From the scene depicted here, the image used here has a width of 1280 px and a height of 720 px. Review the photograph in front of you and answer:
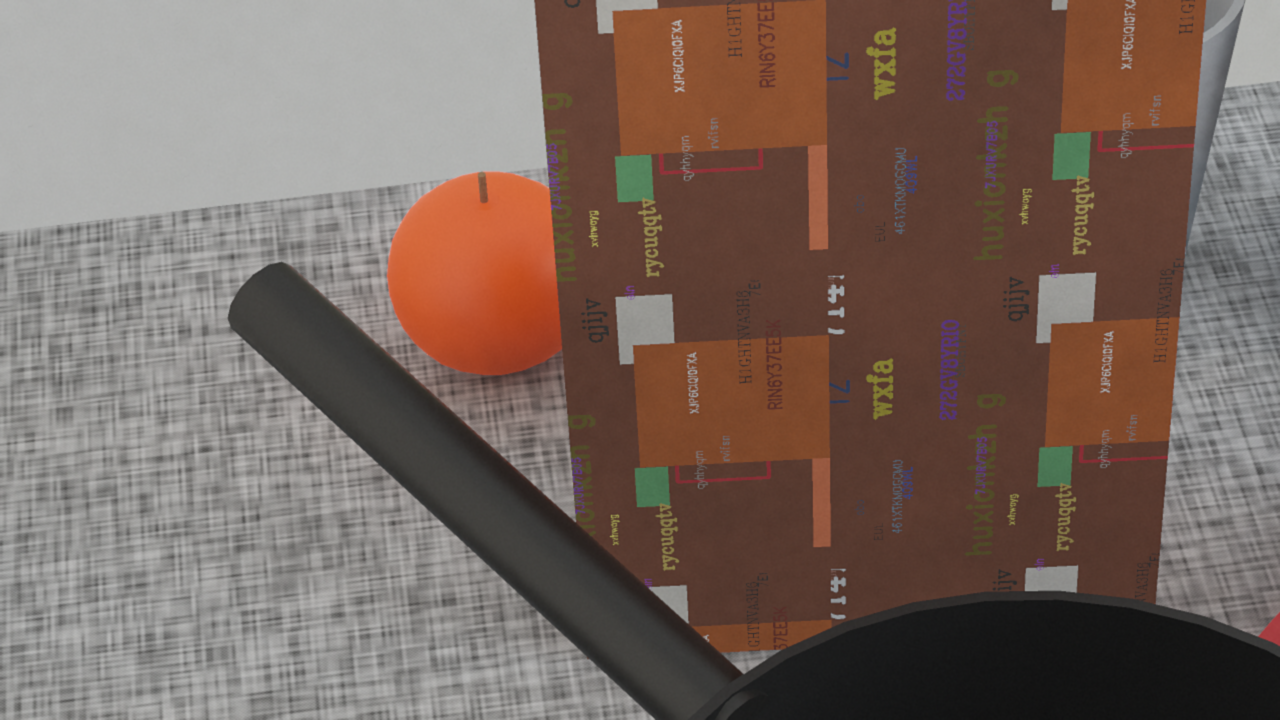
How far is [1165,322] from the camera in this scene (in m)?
0.889

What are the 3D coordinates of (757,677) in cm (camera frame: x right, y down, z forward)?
(2.7, 7.4, 81.0)

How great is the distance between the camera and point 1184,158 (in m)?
0.852

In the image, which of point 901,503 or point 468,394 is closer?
point 901,503

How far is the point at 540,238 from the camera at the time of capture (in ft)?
3.357

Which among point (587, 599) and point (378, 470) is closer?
point (587, 599)

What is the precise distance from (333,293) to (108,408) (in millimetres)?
81

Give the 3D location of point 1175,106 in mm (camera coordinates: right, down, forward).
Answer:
(129, -61, 841)

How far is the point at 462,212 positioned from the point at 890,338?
18.3 centimetres

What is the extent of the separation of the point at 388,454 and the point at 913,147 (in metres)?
0.148

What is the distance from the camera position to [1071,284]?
0.879 meters

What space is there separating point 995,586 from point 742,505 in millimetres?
78

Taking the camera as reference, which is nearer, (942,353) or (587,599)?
(587,599)

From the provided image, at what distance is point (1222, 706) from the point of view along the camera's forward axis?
32.63 inches

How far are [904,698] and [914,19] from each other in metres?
0.163

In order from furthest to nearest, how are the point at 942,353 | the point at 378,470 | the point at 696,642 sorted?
the point at 378,470 > the point at 942,353 > the point at 696,642

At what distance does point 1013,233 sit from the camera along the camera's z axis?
86.7cm

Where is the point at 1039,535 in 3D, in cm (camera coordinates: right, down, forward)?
(10.8, 4.7, 94.1)

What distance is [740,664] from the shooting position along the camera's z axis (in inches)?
38.07

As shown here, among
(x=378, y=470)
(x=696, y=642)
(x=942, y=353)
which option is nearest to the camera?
(x=696, y=642)

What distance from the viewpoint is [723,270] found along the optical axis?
2.863 ft

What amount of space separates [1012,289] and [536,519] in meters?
0.139

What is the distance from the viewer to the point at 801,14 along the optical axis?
819 millimetres
